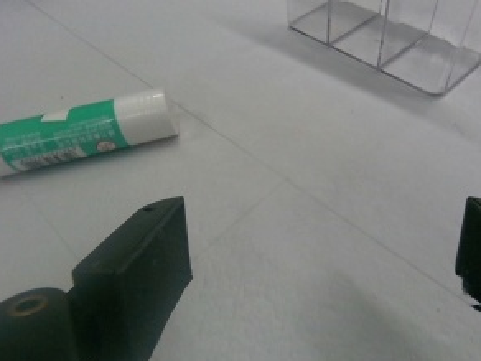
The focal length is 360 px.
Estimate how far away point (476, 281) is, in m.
0.09
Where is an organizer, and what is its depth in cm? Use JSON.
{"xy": [392, 32], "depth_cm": 20.3}
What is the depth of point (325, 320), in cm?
13.5
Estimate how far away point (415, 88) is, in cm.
21.2
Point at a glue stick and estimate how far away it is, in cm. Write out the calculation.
Pixel: (30, 144)
Opposite edges: (64, 110), (74, 158)
Size in the image = √((74 - 64)² + (158 - 110)²) = 49 px
Actual size ≈ 2.4 cm
Distance from the camera = focal length × actual size / size in the image = 360 × 2.4 / 49 = 17.6 cm
